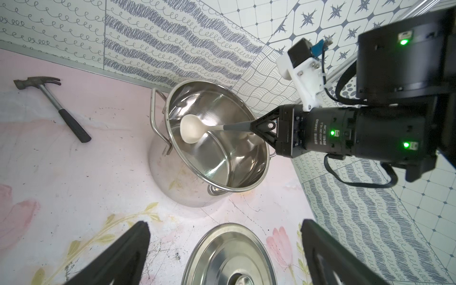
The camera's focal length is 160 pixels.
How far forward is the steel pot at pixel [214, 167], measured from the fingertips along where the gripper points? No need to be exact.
34 cm
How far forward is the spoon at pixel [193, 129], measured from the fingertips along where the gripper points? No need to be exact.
37 cm
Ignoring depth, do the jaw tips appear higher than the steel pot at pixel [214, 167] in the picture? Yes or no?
no
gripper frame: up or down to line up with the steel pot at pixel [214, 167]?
down
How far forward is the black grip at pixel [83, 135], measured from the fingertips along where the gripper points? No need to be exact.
24 cm
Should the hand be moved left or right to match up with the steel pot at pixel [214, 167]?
left
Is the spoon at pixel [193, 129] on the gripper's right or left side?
left
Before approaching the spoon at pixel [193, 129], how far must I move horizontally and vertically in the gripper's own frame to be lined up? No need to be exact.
left 9 cm, down 10 cm
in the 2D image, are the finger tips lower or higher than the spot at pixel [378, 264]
higher
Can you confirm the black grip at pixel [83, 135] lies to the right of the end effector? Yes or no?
no
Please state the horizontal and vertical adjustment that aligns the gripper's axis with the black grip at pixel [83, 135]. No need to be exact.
left 30 cm, down 6 cm
